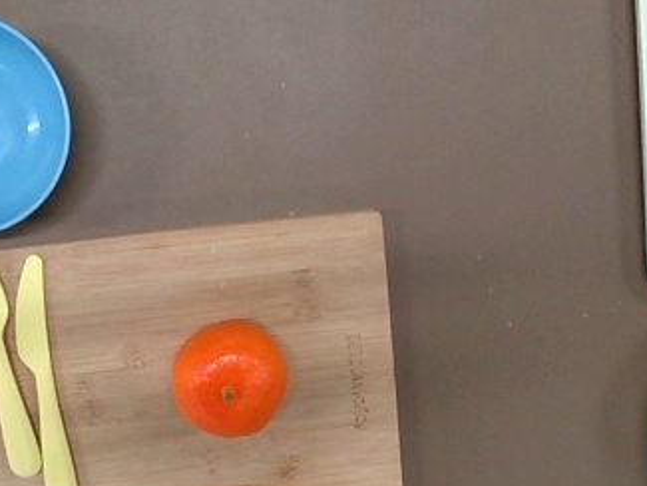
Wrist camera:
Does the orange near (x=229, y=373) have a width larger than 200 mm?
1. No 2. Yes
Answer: 1
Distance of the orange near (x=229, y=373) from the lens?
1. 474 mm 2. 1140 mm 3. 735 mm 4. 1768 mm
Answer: 1
